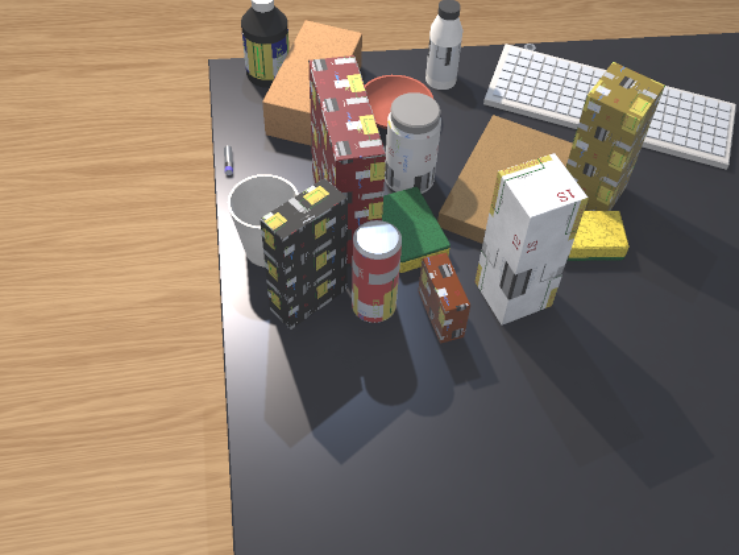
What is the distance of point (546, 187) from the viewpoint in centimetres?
92.4

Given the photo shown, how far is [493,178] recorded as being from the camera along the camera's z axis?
1164mm

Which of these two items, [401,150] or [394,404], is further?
[401,150]

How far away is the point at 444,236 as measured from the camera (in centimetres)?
110.7

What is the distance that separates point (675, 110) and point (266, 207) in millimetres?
614

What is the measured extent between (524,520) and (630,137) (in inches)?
18.01

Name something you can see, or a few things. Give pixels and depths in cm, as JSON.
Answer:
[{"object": "box", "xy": [611, 133], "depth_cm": 105.0}, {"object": "bottle", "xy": [444, 46], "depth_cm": 123.6}, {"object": "keyboard", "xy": [568, 87], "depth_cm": 129.2}]

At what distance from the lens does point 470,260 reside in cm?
112.2

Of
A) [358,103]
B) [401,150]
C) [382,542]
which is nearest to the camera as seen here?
[382,542]

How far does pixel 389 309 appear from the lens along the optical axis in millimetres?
1047

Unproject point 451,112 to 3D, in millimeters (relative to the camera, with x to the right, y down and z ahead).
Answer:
(117, -236, 1274)

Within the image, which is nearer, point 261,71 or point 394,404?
point 394,404

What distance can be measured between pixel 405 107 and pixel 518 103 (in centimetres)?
24.9

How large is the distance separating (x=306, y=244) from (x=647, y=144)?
0.562 m

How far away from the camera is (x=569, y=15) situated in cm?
254.1

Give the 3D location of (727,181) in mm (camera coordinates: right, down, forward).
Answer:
(501, -135, 1214)

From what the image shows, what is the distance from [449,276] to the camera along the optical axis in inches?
40.21

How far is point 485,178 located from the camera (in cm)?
116.3
